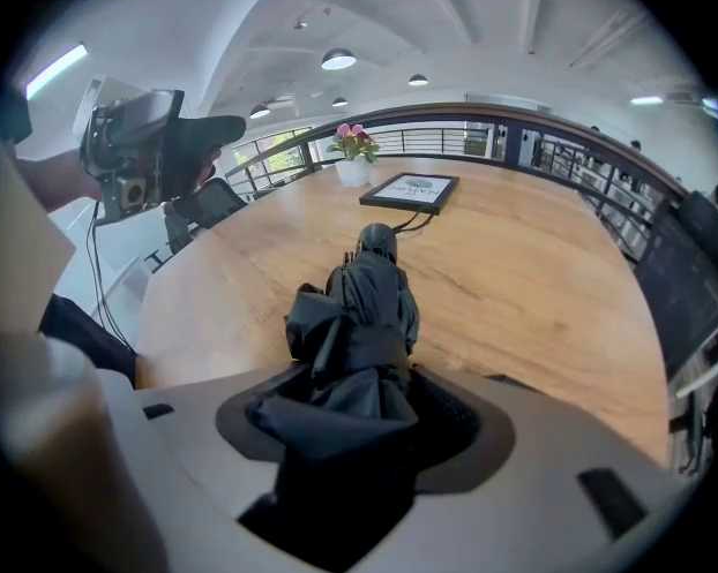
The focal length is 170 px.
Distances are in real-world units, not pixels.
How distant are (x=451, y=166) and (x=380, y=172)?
0.238 meters

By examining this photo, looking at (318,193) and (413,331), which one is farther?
(318,193)

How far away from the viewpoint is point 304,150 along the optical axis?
1048 millimetres

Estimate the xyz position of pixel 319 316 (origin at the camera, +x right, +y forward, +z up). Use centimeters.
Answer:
(-2.3, 10.0, -1.7)

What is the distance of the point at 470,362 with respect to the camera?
0.343ft

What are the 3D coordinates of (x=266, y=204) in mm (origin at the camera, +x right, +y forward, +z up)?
(-282, 464, 246)

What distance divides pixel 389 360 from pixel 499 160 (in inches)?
34.08

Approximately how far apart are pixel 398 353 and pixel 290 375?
0.059m

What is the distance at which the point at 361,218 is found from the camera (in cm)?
26.9

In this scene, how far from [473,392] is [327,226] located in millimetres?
274

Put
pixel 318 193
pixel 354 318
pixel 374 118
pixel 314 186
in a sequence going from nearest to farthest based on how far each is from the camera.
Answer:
pixel 354 318 < pixel 318 193 < pixel 314 186 < pixel 374 118

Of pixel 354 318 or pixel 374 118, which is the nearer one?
pixel 354 318

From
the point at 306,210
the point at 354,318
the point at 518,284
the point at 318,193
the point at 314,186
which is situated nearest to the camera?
the point at 354,318

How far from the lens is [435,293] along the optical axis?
150mm

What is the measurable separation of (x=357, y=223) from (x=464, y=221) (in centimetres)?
16.1

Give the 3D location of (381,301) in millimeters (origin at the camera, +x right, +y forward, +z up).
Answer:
(14, 105, -9)

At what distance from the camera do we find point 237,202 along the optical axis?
107.1cm

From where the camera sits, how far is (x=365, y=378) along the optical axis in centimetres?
7.6

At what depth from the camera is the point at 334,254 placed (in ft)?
0.701

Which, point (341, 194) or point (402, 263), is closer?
point (402, 263)

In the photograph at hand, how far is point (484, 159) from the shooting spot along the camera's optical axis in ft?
1.705

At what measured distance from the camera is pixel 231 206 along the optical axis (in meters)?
1.025

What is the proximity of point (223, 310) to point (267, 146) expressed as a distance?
6.525 meters
